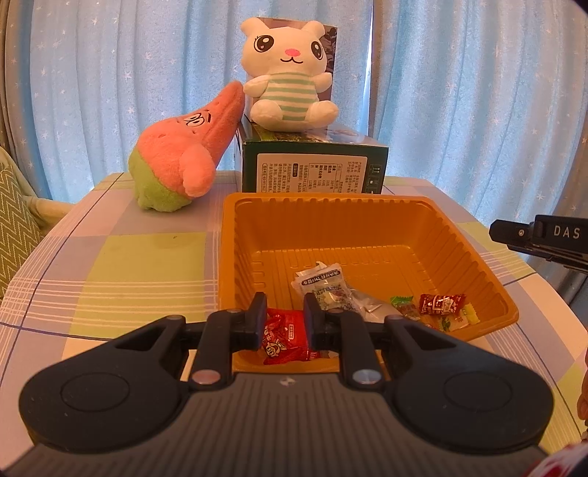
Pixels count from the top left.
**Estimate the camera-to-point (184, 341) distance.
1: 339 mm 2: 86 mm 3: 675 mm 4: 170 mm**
2

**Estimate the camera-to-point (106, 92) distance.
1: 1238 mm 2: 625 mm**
2

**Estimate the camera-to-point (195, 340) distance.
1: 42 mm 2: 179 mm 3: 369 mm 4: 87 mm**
4

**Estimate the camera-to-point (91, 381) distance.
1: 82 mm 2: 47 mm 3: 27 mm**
2

